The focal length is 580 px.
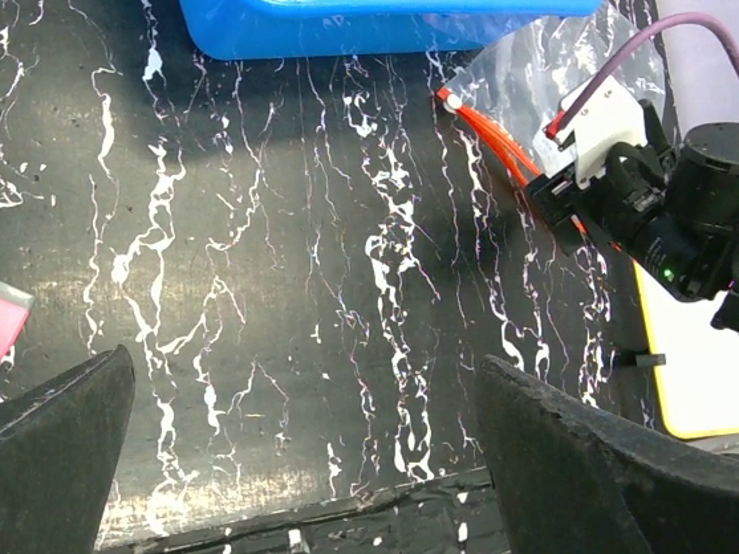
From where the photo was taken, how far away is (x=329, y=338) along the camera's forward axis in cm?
46.6

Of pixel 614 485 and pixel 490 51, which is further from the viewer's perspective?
pixel 490 51

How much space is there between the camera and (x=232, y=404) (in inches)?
16.17

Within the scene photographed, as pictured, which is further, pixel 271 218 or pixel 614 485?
pixel 271 218

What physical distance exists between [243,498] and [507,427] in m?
0.329

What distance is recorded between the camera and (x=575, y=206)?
20.02 inches

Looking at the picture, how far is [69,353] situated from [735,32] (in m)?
0.909

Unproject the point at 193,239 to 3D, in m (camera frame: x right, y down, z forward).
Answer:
(-0.131, -0.028, 0.416)

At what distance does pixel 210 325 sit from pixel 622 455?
36.3cm

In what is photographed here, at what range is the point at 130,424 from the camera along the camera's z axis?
14.50 inches

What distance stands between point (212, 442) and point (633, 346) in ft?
1.654

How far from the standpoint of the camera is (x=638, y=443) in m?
0.090

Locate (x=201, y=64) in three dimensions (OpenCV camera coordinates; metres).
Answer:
(-0.134, -0.169, 0.445)

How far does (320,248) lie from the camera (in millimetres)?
476

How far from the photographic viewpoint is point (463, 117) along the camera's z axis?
0.582 metres

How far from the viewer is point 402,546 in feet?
1.541

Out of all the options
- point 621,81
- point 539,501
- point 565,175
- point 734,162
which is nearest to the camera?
point 539,501

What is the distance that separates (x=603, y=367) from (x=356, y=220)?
0.338 meters

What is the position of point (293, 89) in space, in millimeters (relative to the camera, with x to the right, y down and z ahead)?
(-66, -161, 490)

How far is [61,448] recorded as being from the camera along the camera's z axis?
0.102 meters

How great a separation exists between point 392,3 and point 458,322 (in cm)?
28.2

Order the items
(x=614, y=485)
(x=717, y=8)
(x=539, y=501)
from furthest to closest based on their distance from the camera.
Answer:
1. (x=717, y=8)
2. (x=539, y=501)
3. (x=614, y=485)
